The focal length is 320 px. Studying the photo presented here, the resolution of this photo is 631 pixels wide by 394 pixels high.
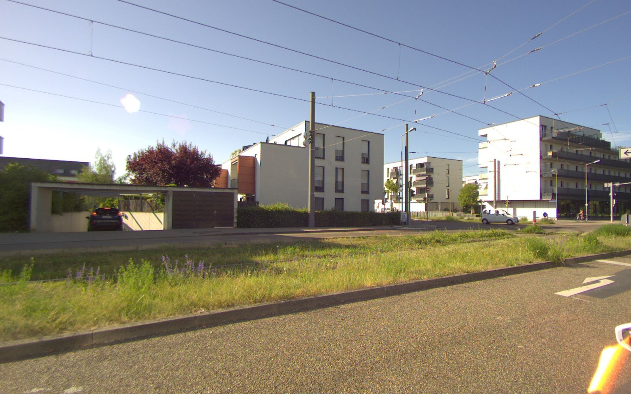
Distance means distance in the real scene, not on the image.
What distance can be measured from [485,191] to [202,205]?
182 feet

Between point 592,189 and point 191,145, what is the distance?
7193cm

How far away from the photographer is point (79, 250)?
1006cm

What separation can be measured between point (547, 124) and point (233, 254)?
63.1 m

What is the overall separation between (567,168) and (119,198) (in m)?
68.2

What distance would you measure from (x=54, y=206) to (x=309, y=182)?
16.5 meters

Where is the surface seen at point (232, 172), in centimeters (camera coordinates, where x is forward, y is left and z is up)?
(2967, 781, 237)

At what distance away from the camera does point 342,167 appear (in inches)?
1232

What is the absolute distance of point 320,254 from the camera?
9.92m

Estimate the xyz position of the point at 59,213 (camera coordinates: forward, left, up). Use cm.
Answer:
(2215, 1765, -91)

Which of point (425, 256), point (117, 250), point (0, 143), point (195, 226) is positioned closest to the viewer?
point (425, 256)

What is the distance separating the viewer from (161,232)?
17.0m

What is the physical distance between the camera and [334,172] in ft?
102

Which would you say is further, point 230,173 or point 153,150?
point 230,173

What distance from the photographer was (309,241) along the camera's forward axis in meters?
12.9

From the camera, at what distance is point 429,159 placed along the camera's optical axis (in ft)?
249

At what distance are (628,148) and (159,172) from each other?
98.5 feet

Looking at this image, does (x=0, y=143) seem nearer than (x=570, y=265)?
No

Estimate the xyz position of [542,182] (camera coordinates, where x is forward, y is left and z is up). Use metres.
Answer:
(54.07, -37.50, 2.70)

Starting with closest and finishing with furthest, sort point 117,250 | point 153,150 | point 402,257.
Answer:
point 402,257, point 117,250, point 153,150

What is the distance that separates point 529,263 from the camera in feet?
25.3

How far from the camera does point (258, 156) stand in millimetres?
26833

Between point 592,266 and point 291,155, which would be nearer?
point 592,266
